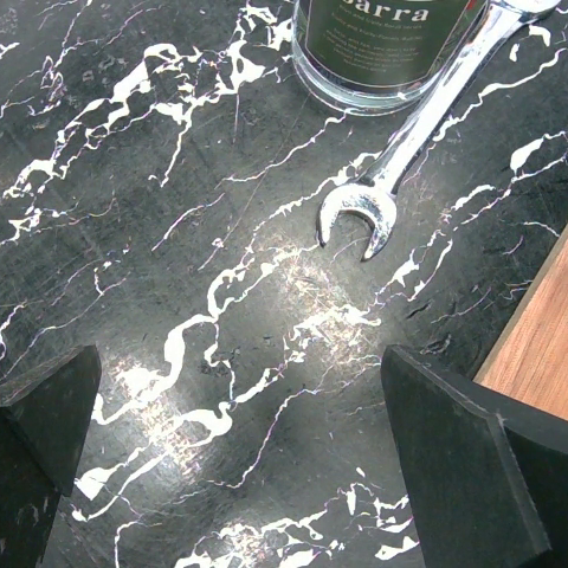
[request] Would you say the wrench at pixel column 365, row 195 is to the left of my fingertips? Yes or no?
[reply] no
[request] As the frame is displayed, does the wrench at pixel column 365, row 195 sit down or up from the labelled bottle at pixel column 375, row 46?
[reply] down
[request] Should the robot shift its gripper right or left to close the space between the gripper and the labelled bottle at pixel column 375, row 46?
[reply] right
